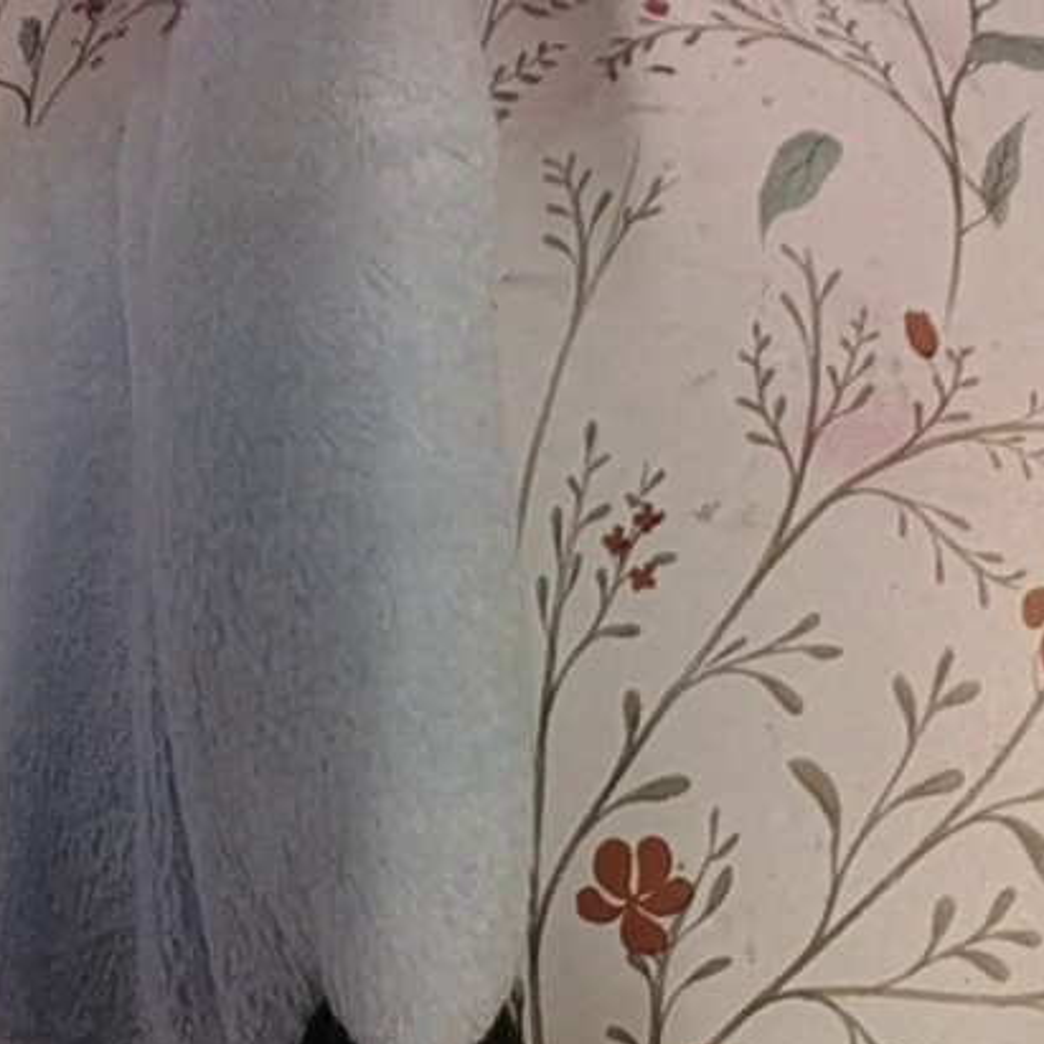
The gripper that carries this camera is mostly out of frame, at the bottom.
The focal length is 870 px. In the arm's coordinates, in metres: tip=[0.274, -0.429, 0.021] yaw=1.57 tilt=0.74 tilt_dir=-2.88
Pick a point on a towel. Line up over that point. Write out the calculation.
Towel: pixel (69, 717)
Going straight down, the gripper lands at: (412, 1035)
Offset right in the image: about -0.052 m
Offset up in the image: about 0.040 m
Image right, in the arm's axes = (cos(yaw), sin(yaw)) = (cos(1.57), sin(1.57)) = (0.001, 1.000)
Image up, in the arm's axes = (-sin(yaw), cos(yaw)) = (-1.000, 0.001)
Move = offset right * image right + offset up * image up = -0.052 * (0.001, 1.000) + 0.040 * (-1.000, 0.001) = (-0.040, -0.052) m
New position = tip + move = (0.274, -0.429) + (-0.040, -0.052) = (0.234, -0.481) m
Distance to move = sqrt((-0.040)^2 + (-0.052)^2) = 0.066 m
Lined up before moving (within 0.02 m)? 0.066 >= 0.02, so no
